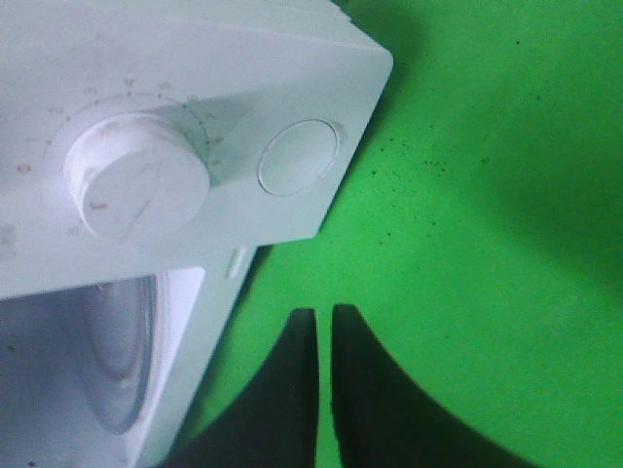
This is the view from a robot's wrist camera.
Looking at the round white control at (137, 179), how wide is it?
3.4 centimeters

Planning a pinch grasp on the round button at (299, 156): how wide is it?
3.3 centimeters

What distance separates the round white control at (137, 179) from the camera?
13.0 centimeters

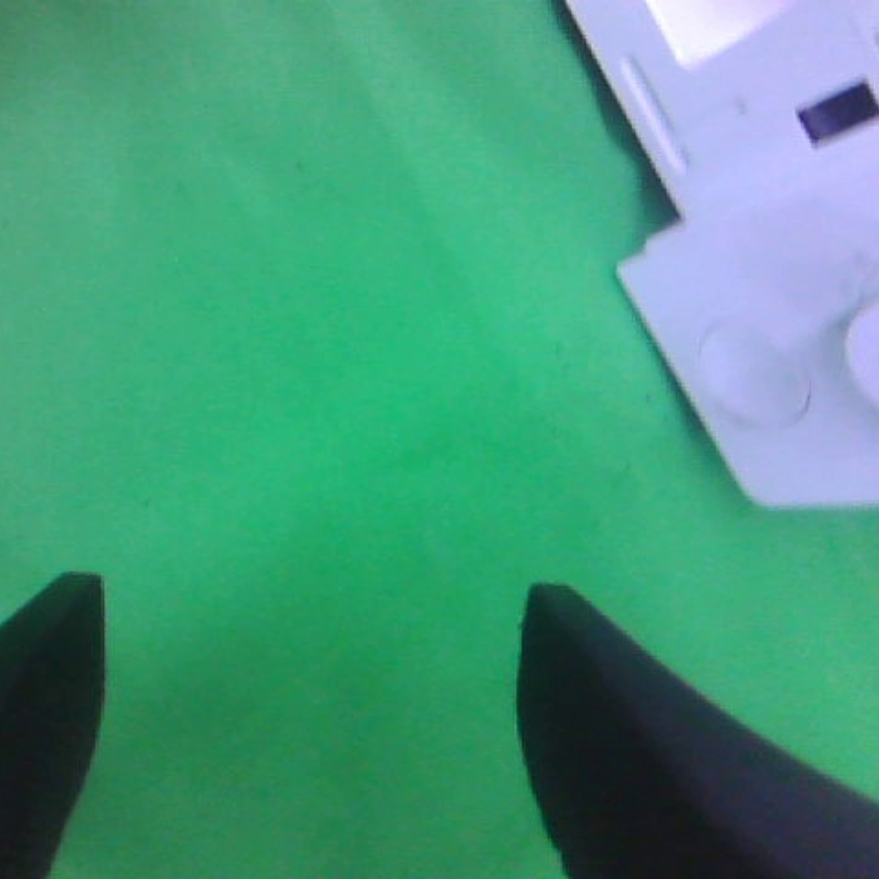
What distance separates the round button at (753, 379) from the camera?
25.4 centimeters

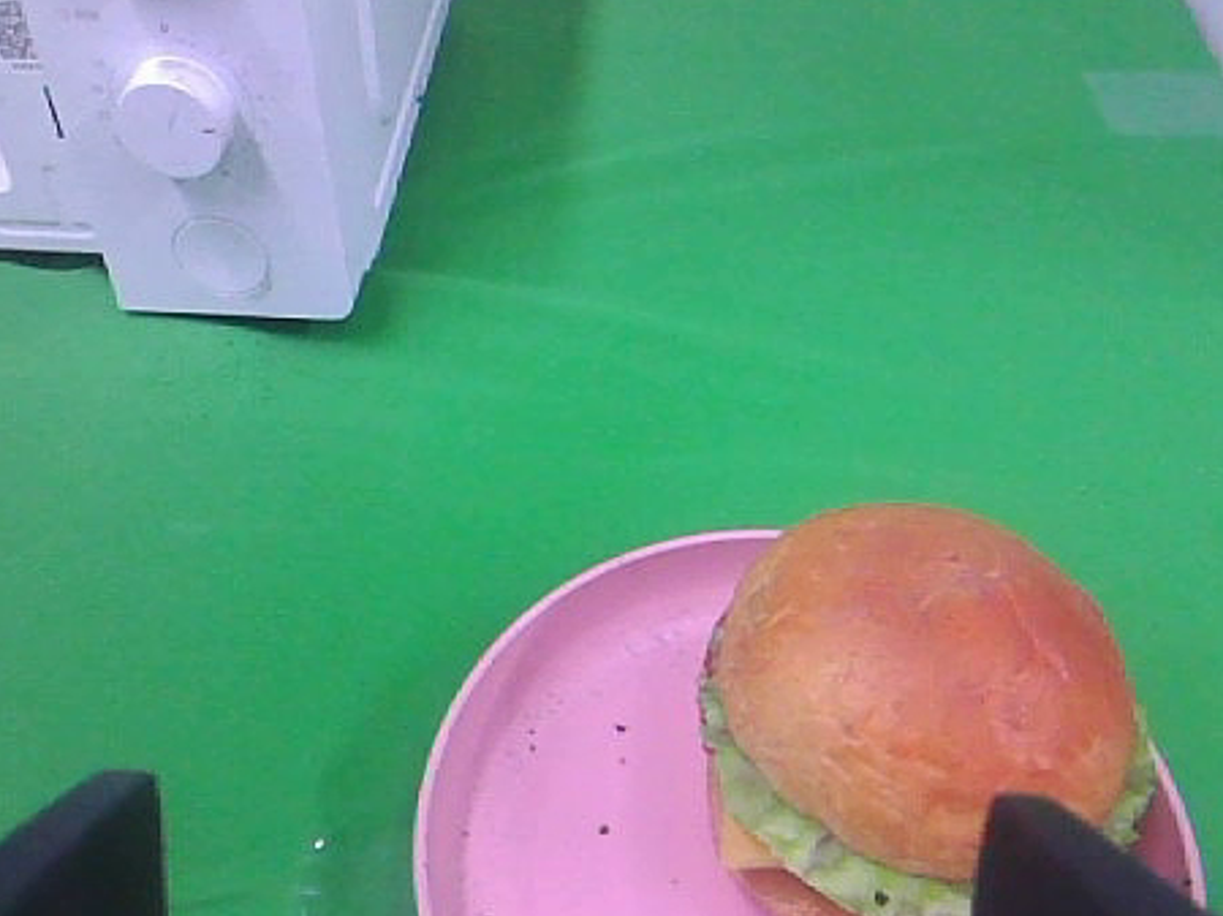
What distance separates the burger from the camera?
31.9 centimeters

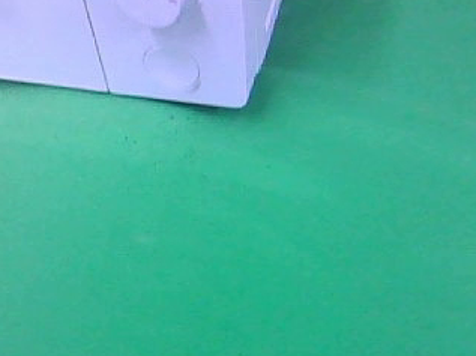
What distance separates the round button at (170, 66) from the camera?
44.8 centimeters

